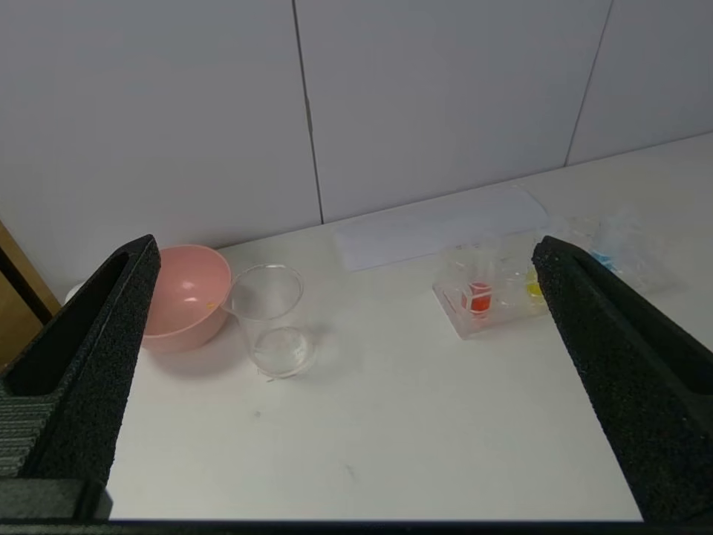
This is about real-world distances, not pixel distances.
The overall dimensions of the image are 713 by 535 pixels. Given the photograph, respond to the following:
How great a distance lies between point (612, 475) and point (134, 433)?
463 millimetres

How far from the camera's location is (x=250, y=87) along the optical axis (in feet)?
1.813

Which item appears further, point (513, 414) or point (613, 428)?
point (513, 414)

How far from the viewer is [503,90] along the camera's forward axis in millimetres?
658

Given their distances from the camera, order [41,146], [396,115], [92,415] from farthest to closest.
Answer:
[396,115], [41,146], [92,415]

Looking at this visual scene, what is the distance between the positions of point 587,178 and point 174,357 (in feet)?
2.051

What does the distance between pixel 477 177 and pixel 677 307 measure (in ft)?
1.024

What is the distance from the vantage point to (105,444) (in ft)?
0.277

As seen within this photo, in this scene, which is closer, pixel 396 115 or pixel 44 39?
pixel 44 39

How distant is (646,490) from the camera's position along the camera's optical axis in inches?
3.33

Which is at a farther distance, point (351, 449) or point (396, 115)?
point (396, 115)

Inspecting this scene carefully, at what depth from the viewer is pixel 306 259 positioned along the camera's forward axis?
0.648m

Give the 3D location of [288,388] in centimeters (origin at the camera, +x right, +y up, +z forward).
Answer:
(-7.5, -13.2, 51.6)

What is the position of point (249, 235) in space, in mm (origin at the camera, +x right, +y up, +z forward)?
(-161, 48, 700)

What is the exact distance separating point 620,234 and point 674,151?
13.07 inches

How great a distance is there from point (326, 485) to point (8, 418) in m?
0.425

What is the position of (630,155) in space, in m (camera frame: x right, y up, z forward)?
(0.413, 0.170, 0.764)

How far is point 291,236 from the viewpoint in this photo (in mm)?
680

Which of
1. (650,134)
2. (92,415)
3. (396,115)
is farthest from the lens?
(650,134)

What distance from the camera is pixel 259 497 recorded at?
0.441 metres

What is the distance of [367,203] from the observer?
2.385 ft

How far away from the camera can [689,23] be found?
67.2 cm

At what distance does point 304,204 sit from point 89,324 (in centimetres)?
61.8
